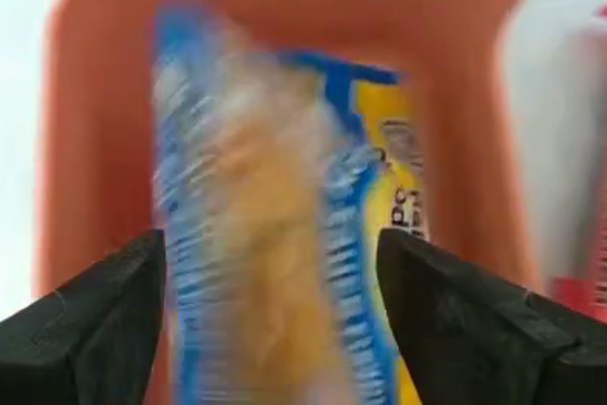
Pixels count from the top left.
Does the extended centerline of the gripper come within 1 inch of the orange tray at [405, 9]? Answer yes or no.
No
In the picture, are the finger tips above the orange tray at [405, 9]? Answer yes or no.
No
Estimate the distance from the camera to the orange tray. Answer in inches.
6.9 inches
